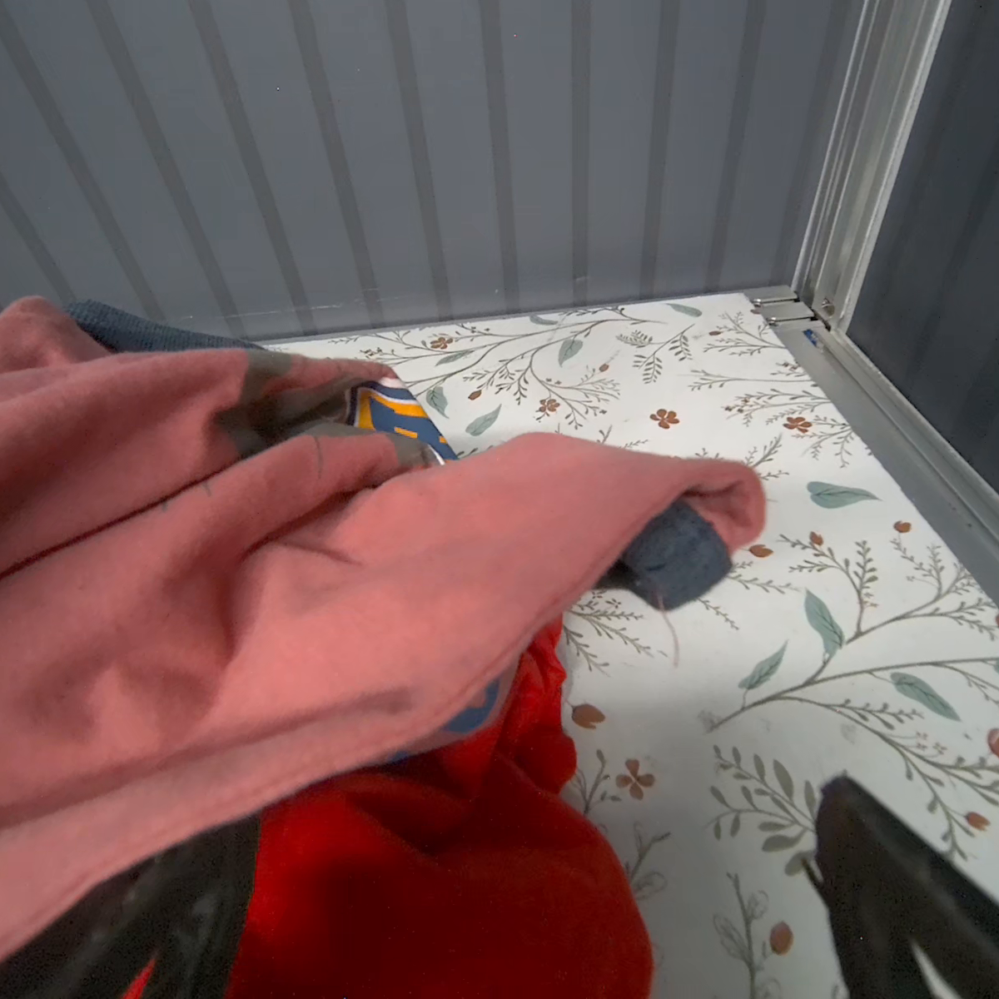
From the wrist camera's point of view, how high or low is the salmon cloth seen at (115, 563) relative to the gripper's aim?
2.4cm up
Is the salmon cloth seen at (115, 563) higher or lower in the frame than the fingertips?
higher
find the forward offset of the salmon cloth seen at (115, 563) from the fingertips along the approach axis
3.4cm
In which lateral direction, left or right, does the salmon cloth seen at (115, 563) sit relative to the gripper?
left
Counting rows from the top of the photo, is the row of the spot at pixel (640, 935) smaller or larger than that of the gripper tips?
larger
